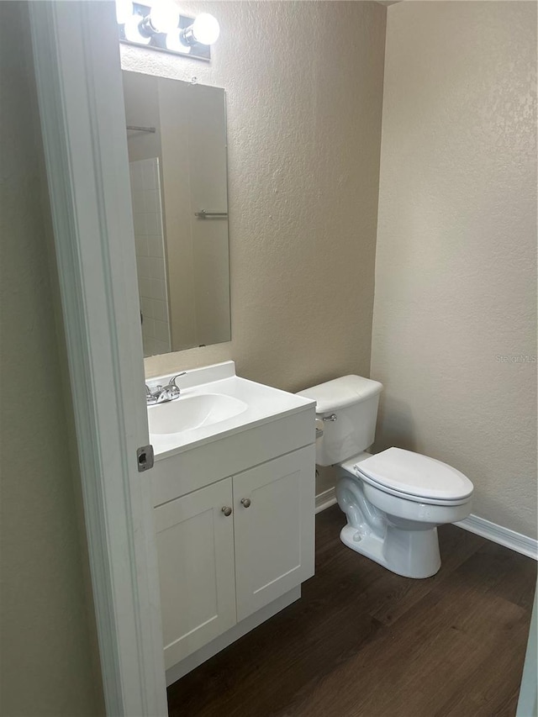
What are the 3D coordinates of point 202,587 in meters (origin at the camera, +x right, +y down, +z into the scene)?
(-0.20, 0.70, 1.63)

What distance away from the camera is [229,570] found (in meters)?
1.70

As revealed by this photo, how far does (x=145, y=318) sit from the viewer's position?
184cm

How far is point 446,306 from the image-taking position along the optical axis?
243 cm

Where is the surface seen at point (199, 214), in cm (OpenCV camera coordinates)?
(-25, -52, 192)

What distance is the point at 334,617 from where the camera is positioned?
77.7 inches

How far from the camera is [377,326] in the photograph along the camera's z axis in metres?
2.73

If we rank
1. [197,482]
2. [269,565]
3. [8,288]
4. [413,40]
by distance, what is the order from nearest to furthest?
1. [8,288]
2. [197,482]
3. [269,565]
4. [413,40]

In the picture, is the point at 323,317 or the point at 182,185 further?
the point at 323,317

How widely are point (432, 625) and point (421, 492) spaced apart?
1.53 feet

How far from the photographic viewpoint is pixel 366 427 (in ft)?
7.91

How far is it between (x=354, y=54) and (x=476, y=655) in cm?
239

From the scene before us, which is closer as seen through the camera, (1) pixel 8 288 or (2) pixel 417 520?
(1) pixel 8 288

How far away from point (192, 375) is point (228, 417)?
0.86ft

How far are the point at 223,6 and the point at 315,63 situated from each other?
481mm

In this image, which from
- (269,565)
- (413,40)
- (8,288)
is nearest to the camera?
(8,288)

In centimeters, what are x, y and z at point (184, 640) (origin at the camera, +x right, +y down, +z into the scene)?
(-25, 85, 161)

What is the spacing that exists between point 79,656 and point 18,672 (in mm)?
139

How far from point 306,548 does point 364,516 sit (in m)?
0.55

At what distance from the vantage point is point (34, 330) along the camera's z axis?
3.42ft

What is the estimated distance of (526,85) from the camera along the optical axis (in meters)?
2.02

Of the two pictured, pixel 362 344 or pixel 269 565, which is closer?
pixel 269 565

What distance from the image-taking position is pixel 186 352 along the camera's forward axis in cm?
200
